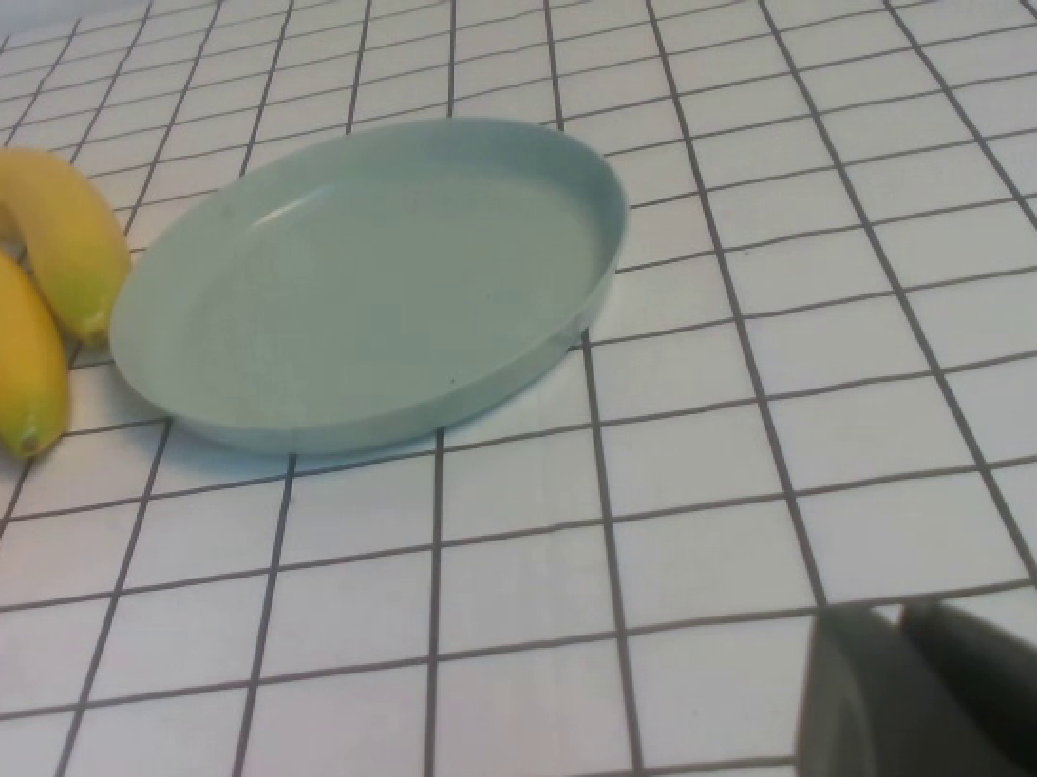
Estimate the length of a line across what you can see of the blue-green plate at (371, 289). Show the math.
Physical span ≈ 18.9 cm
Edge pixels: (122, 372), (625, 205)
Span in pixels = √((625 - 122)² + (372 - 205)²) = 530 px
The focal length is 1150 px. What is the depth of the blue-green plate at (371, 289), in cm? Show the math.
Distance = focal length × physical span / span in pixels = 1150 × 18.9 / 530 = 41.0 cm
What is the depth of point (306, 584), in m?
0.335
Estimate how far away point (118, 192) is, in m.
0.572
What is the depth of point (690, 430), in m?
0.350
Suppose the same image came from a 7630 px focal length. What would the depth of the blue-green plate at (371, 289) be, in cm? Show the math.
Distance = focal length × physical span / span in pixels = 7630 × 18.9 / 530 = 272.1 cm
